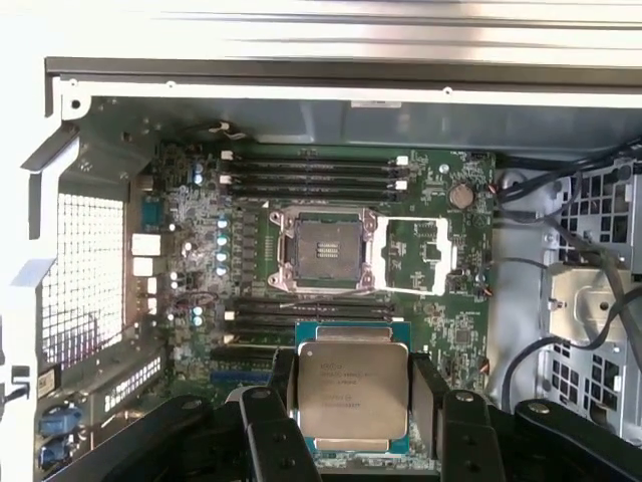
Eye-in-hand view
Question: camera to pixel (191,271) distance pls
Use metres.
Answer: It's about 0.349 m away.

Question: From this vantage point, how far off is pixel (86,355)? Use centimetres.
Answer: It's roughly 27.2 cm from the lens.

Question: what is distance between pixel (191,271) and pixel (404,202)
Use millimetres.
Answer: It comes to 197 mm.

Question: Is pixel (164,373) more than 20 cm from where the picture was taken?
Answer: yes

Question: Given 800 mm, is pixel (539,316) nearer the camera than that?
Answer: yes

